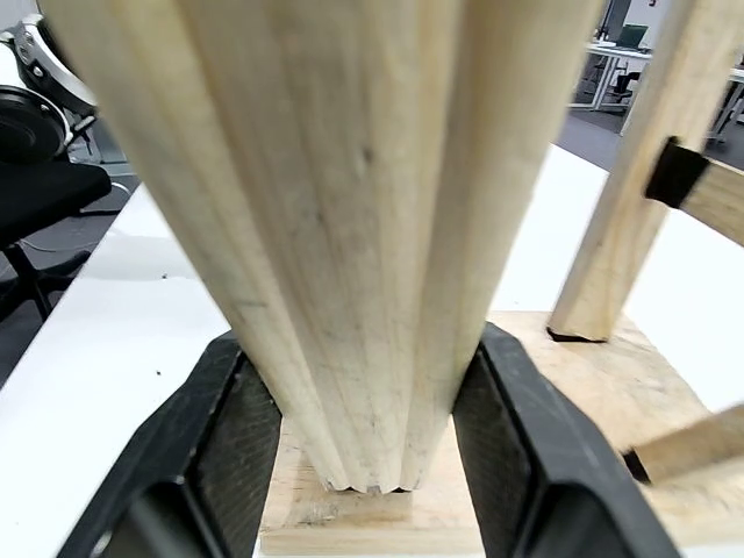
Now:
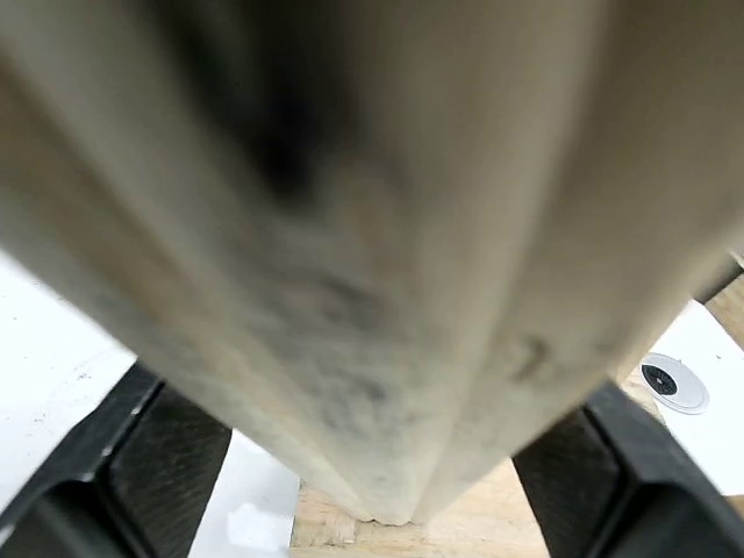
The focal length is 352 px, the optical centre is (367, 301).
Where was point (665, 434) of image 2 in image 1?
on the gripper
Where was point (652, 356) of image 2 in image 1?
out of view
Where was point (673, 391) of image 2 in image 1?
out of view
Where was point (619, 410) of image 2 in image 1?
on the gripper
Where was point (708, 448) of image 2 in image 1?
out of view
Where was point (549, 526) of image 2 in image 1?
on the gripper
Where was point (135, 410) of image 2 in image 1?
on the gripper
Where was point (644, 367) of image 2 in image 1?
out of view
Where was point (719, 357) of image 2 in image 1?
out of view
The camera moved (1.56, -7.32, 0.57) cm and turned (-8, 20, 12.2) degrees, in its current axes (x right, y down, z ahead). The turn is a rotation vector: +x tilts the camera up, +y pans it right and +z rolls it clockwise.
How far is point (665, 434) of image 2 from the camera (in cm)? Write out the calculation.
Same point in image 1: it moves with the camera, so can't triangulate
Estimated depth ≈ 7.1 cm
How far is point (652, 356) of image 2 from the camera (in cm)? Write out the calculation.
Same point in image 1: out of view, so can't triangulate
Estimated depth ≈ 31.6 cm
